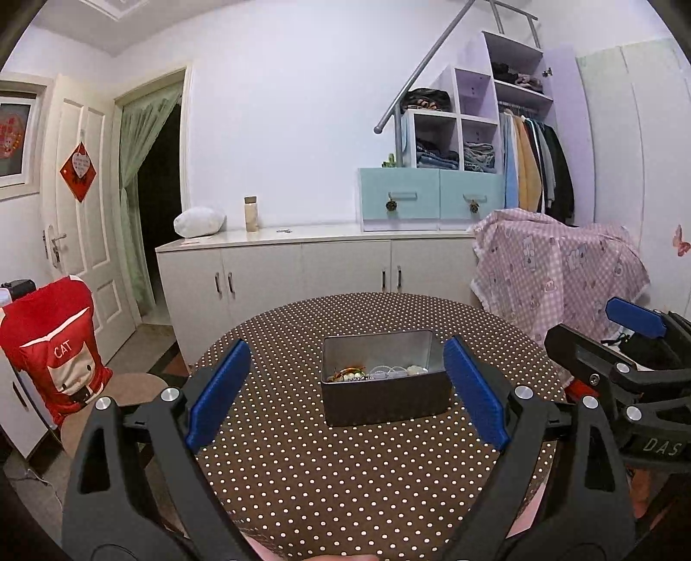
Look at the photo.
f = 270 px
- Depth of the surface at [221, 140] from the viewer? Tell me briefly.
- The estimated depth of the surface at [221, 140] from the camera is 4.5 feet.
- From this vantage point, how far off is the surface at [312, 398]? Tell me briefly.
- From where the picture was taken, the surface at [312, 398] is about 1.0 feet away.
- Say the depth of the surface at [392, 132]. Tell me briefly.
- The surface at [392, 132] lies at roughly 4.6 feet from the camera.
